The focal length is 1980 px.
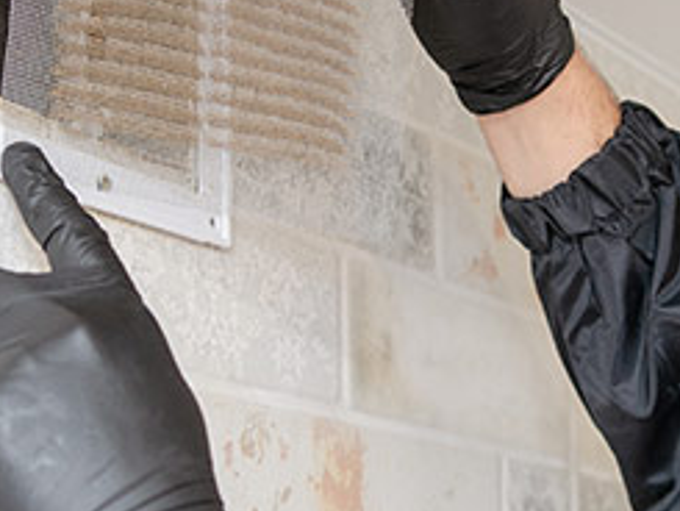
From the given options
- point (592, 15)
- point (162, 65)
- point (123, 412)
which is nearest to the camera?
point (123, 412)

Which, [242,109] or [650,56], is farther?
[650,56]

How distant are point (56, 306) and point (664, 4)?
0.89m

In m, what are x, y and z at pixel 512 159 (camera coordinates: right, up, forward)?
(0.12, 0.07, 1.37)

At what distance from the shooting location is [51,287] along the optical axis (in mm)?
1070

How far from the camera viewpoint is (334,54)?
132cm

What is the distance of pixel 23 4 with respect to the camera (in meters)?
1.15

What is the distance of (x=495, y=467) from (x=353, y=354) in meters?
0.24

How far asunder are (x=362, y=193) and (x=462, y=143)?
20 centimetres

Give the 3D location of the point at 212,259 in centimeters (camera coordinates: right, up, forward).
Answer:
(-8, 0, 130)

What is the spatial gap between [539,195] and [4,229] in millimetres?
392

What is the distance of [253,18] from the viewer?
4.07 ft

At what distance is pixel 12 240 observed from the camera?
1.15m

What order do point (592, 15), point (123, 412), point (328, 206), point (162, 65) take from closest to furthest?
point (123, 412), point (162, 65), point (328, 206), point (592, 15)

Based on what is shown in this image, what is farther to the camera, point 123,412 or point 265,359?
point 265,359

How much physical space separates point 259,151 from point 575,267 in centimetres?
24

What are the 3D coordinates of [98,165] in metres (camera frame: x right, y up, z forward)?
(-0.15, 0.05, 1.20)

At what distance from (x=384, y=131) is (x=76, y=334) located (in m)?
0.55

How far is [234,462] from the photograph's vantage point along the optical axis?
1.28m

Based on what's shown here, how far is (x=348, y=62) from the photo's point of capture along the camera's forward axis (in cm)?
137

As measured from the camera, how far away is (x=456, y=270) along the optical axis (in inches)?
63.9

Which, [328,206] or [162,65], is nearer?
[162,65]

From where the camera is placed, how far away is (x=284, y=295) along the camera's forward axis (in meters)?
1.37
